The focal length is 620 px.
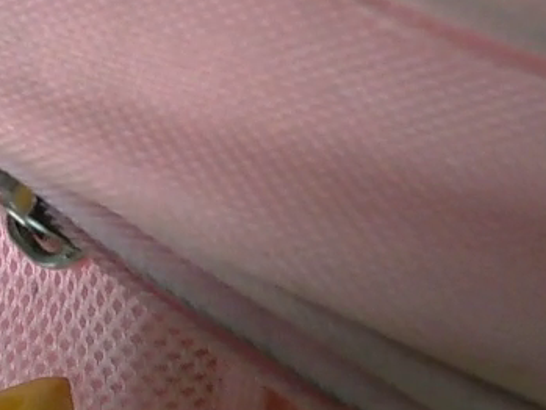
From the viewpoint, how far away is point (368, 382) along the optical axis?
0.072 m

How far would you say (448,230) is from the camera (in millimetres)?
69

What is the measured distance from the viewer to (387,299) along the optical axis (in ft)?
0.228

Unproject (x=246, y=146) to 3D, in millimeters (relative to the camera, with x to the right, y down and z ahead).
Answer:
(-3, -7, 71)

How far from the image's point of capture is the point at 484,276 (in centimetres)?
6.9

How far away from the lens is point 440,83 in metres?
0.068

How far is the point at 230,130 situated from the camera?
0.232 ft

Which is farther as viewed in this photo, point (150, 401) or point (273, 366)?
point (150, 401)

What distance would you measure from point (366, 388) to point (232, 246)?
0.072 ft

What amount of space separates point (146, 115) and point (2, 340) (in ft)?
0.194

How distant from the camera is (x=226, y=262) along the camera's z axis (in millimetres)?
72

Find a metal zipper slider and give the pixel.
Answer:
[38, 233]

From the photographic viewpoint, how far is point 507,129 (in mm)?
67

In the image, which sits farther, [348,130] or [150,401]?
[150,401]

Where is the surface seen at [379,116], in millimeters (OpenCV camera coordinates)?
(11, -10, 69)

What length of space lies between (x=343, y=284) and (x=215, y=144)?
2.1cm
